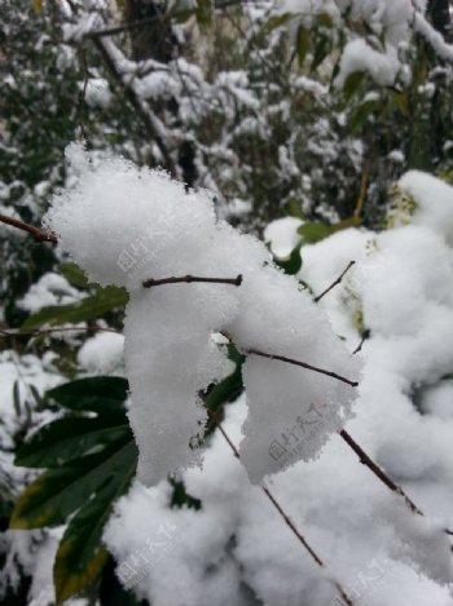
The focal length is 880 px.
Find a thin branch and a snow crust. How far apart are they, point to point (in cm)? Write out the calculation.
Thin branch: pixel (277, 505), depth ~ 47.7 cm
Snow crust: pixel (189, 317), depth ~ 39.2 cm
Offset in the image plane ~ 11.3 cm
Depth offset = 47.7 - 39.2 = 8.5 cm
Straight-line distance = sqrt(offset in the image plane**2 + depth offset**2) = sqrt(11.3**2 + 8.5**2) = 14.1 cm
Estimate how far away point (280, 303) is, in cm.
41.1
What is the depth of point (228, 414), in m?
0.69
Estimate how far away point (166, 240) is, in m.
0.39
